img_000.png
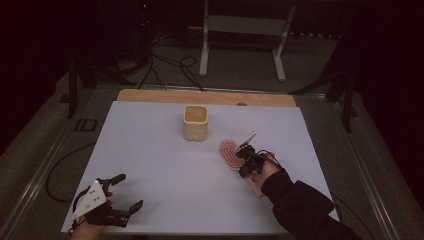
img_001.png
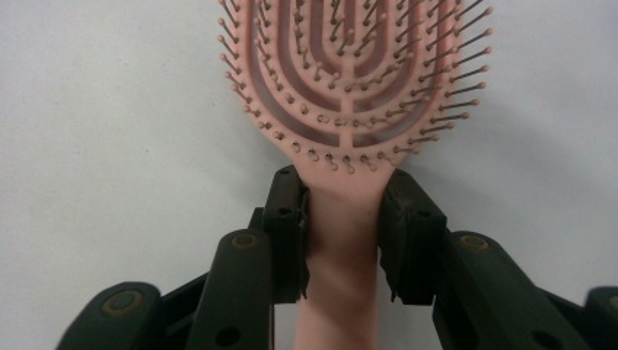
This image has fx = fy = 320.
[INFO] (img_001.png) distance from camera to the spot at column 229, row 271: 60 mm
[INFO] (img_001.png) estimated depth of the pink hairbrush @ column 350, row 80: 80 mm
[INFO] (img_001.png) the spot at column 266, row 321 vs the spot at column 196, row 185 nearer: The spot at column 266, row 321
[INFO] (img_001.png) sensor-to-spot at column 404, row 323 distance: 116 mm
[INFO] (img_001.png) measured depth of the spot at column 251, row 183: 109 mm
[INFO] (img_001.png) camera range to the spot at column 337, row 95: 81 mm
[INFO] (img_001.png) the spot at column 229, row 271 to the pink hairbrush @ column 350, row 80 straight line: 53 mm
